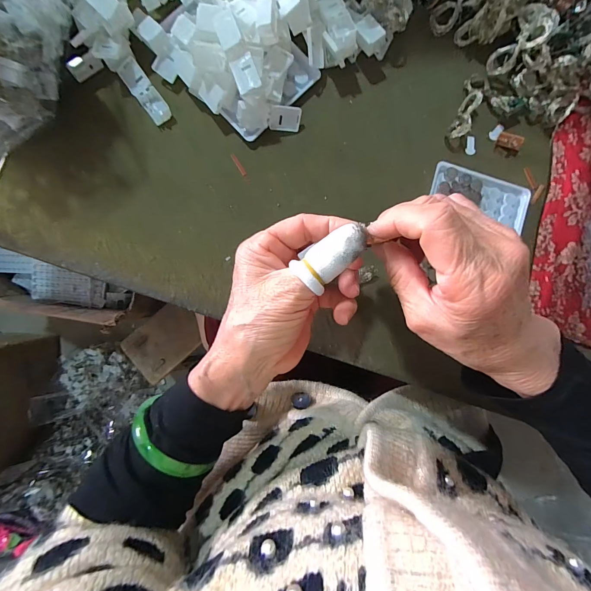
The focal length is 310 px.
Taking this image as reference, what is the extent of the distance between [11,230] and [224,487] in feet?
0.989

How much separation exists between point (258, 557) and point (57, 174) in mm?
330

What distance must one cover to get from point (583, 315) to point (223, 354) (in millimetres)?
335

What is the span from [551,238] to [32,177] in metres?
0.478

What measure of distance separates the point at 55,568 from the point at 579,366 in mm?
370

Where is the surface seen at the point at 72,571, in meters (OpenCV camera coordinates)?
(-0.137, 0.170, 0.189)

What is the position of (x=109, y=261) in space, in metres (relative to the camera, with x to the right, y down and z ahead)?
(-0.166, -0.030, 0.274)

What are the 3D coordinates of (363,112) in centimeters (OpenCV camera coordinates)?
(6.6, -17.5, 29.5)

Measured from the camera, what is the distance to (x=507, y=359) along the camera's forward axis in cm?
17.6

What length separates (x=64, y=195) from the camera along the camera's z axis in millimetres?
272

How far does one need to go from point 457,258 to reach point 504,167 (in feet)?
0.736

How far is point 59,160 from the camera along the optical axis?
27.3 centimetres

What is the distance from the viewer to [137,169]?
278 mm

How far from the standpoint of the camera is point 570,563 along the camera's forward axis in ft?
0.529

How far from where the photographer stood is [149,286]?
274 mm

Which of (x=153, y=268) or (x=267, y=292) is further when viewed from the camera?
(x=153, y=268)

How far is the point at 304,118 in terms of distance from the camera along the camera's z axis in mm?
289

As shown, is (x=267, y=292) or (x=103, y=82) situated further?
(x=103, y=82)

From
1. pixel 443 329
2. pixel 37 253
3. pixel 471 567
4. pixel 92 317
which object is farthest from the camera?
pixel 92 317

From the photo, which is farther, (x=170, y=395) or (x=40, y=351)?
(x=40, y=351)

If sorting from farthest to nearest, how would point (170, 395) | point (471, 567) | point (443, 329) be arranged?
point (170, 395) > point (443, 329) > point (471, 567)

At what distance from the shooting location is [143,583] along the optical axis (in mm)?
192

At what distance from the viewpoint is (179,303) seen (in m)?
0.276
